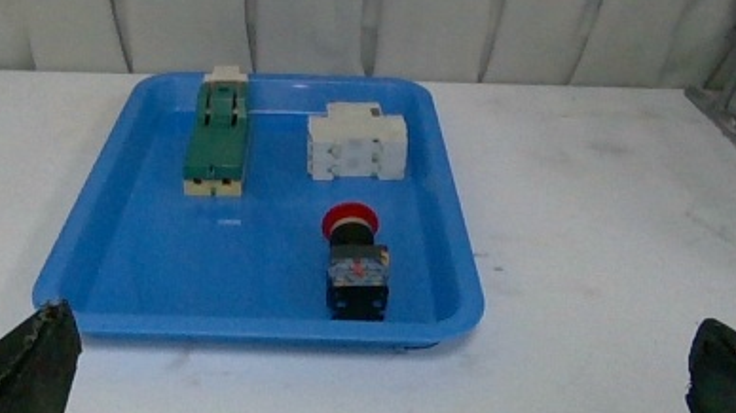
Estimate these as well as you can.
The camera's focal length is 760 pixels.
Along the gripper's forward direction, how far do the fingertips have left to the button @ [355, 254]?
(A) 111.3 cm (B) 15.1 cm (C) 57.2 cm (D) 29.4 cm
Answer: D
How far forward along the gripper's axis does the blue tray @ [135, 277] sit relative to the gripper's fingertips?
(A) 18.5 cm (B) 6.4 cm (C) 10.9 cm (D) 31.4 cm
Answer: D
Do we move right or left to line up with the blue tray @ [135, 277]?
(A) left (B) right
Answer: A
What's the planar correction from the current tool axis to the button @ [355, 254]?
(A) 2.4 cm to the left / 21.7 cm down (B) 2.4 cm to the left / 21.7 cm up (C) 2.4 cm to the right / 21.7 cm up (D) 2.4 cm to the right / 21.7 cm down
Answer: D
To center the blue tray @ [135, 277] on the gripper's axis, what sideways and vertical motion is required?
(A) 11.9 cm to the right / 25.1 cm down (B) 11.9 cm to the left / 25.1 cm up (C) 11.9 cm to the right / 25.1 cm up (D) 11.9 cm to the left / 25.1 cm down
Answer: D
